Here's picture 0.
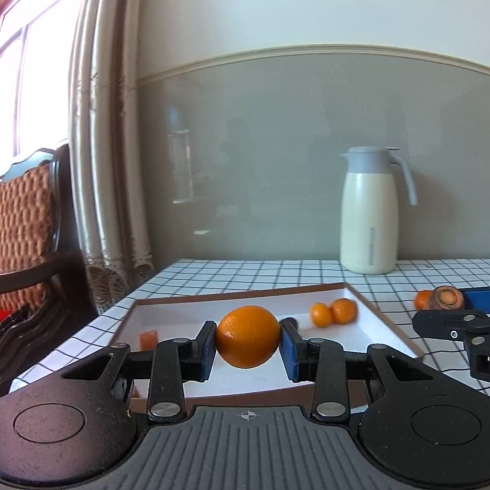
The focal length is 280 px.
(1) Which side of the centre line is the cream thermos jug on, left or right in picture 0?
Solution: right
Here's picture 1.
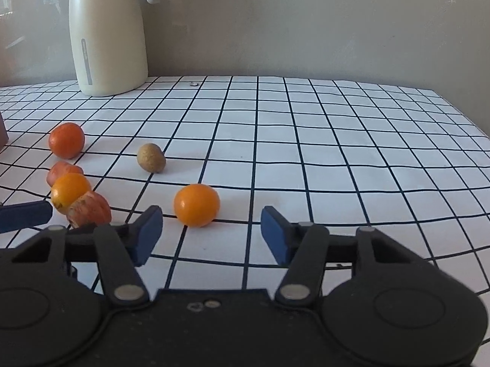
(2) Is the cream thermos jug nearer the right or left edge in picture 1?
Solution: left
